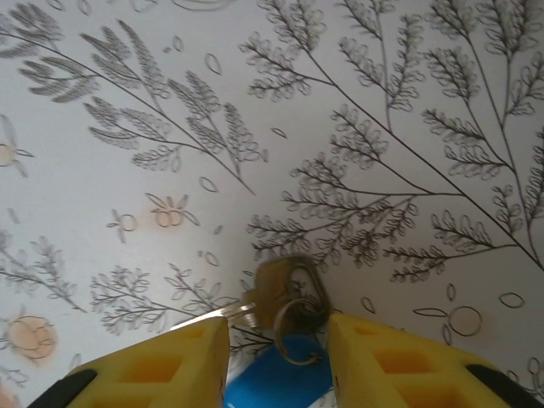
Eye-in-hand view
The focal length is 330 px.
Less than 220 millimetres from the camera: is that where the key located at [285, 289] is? Yes.
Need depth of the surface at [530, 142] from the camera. Roughly 90 millimetres.
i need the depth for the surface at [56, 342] Roughly 117 millimetres.
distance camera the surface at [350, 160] Roughly 97 millimetres.
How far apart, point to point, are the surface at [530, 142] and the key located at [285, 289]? Roughly 81 millimetres.
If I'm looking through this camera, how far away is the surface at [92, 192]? Roughly 111 millimetres.
